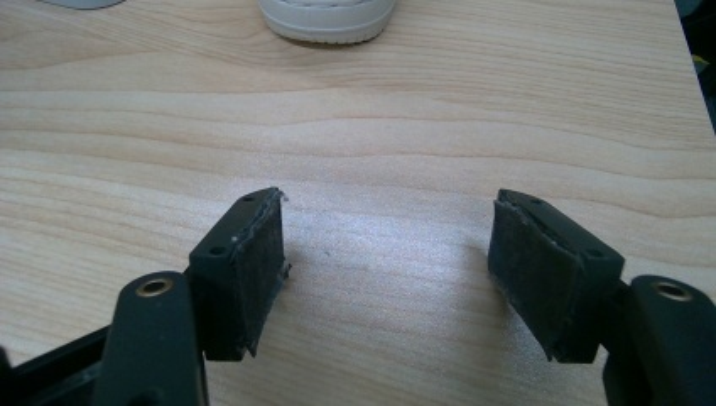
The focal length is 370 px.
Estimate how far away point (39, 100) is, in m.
0.137
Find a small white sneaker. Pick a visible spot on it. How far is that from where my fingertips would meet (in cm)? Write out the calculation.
Where the fingertips would meet: pixel (386, 224), depth ≈ 11.2 cm
Small white sneaker: pixel (330, 21), depth ≈ 14.0 cm
Ahead = object depth - fingertip depth = 14.0 - 11.2 = 2.8 cm
Right of the fingertips ≈ -1.9 cm
Down from the fingertips ≈ -7.6 cm
Total distance = √(ahead² + right² + down²) = √(2.8² + (-1.9)² + (-7.6)²) = 8.3 cm
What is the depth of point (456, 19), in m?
0.161
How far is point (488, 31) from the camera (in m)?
0.157
